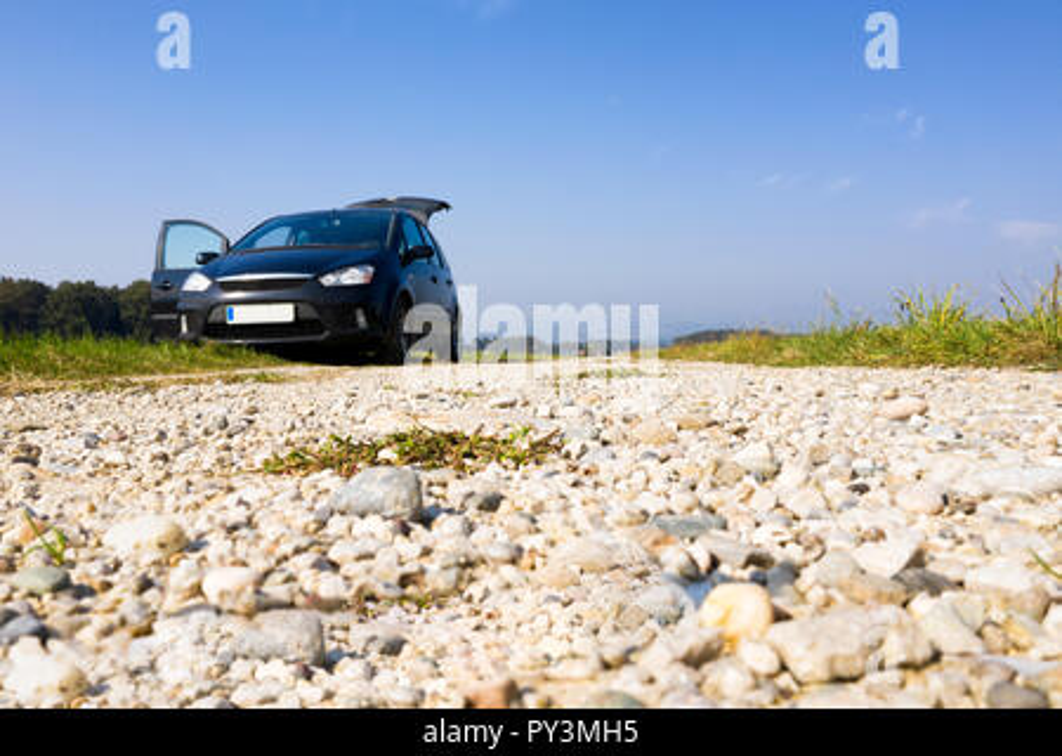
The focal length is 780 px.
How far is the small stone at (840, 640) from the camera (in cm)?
161.7
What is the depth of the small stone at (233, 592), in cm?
203.1
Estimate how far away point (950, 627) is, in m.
1.657
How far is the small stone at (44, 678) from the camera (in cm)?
166.2
